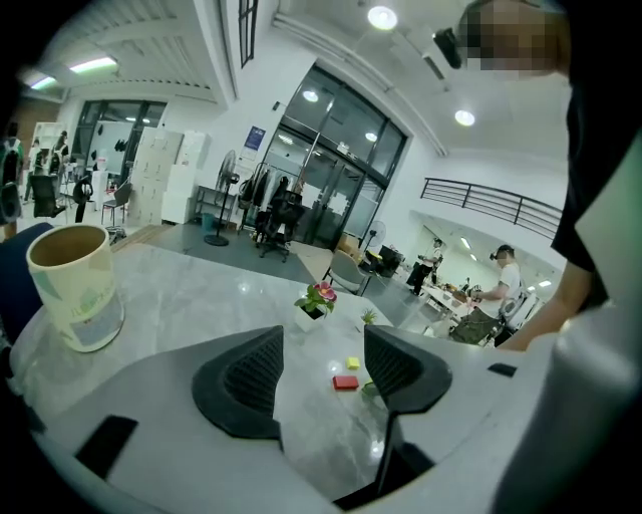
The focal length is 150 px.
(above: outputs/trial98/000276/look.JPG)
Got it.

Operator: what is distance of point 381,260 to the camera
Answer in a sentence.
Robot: Relative to the camera, point 381,260 sits at a depth of 13.6 ft.
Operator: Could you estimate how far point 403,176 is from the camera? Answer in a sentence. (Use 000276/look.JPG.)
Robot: The distance between the lens and point 403,176 is 13.7 ft.
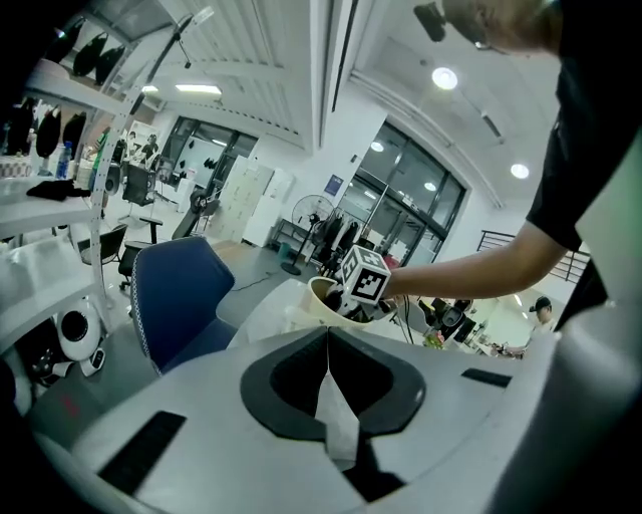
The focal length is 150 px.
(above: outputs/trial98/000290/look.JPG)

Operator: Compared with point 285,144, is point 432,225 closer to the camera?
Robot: Nope
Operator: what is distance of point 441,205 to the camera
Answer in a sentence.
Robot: Point 441,205 lies at roughly 13.3 ft from the camera.
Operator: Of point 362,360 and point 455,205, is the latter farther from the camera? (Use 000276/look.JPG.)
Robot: Yep
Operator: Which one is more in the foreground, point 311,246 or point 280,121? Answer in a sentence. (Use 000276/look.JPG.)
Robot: Of point 311,246 and point 280,121, the camera is closer to point 280,121.
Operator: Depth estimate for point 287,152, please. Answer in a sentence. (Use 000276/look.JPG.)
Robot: From where the picture was taken, point 287,152 is about 9.9 ft away.
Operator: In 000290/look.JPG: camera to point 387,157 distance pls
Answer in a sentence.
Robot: Point 387,157 has a depth from the camera of 11.8 ft.
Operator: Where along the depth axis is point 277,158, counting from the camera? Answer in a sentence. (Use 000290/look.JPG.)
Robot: The camera depth at point 277,158 is 10.2 ft.
